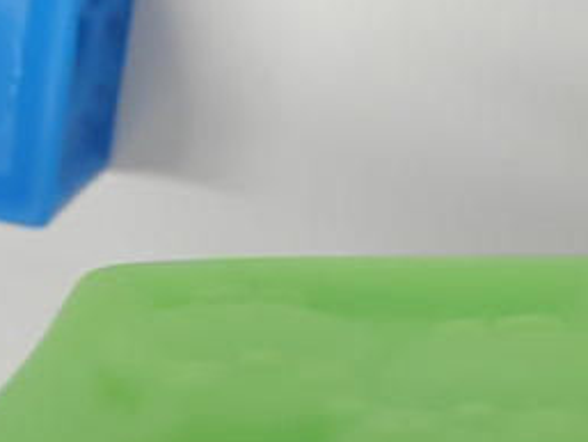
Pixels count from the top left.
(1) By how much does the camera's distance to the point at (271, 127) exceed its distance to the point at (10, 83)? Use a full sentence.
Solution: The depth of the point at (271, 127) minus the depth of the point at (10, 83) comes out to 4.7 centimetres.
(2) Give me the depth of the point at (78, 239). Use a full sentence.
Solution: The image puts the point at (78, 239) at a depth of 26.4 centimetres.
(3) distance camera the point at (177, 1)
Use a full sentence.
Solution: The scene depth at the point at (177, 1) is 25.0 centimetres.
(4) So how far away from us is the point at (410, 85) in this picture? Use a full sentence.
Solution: Seen from the camera, the point at (410, 85) lies at a depth of 24.9 centimetres.
